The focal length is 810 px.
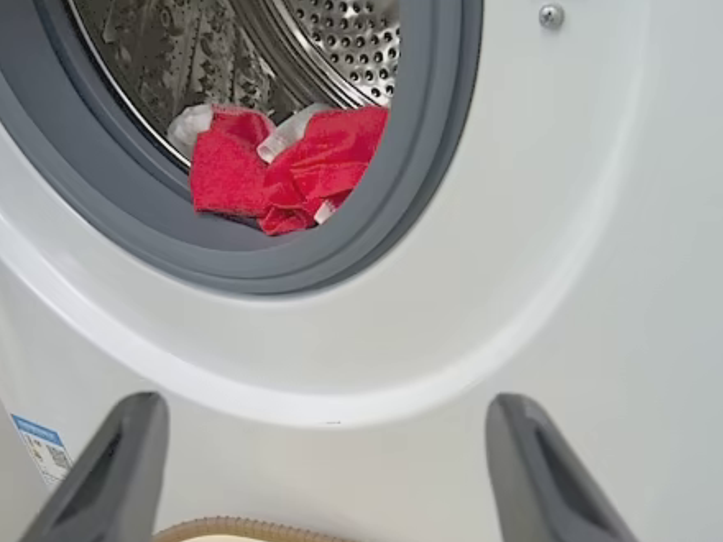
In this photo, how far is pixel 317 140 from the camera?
491mm

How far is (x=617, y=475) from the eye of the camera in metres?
0.37

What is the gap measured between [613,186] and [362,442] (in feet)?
0.69

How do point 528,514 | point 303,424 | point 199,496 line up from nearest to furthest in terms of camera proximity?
1. point 528,514
2. point 303,424
3. point 199,496

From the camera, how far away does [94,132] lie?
529 millimetres

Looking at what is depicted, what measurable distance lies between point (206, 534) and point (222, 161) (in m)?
0.25

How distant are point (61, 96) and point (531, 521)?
50.0 cm

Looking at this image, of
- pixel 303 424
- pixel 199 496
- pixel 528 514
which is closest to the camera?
pixel 528 514

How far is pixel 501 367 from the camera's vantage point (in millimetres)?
368

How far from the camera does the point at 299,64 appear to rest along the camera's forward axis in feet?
2.66

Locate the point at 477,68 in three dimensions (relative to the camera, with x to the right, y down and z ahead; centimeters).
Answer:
(4.4, -7.9, 33.1)

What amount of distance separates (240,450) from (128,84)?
270mm

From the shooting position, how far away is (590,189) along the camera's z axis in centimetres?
32.1

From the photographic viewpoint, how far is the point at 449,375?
40.3 cm

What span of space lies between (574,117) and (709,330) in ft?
0.31

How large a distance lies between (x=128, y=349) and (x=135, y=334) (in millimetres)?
11

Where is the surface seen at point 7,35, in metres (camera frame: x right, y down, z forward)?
(-0.216, -0.143, 0.489)

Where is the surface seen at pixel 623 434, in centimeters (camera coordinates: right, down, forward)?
(11.2, 7.1, 35.3)

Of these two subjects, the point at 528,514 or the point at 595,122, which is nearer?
the point at 528,514

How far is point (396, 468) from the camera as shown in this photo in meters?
0.44

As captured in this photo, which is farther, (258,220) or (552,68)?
(258,220)

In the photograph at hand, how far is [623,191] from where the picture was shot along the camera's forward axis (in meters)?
0.30
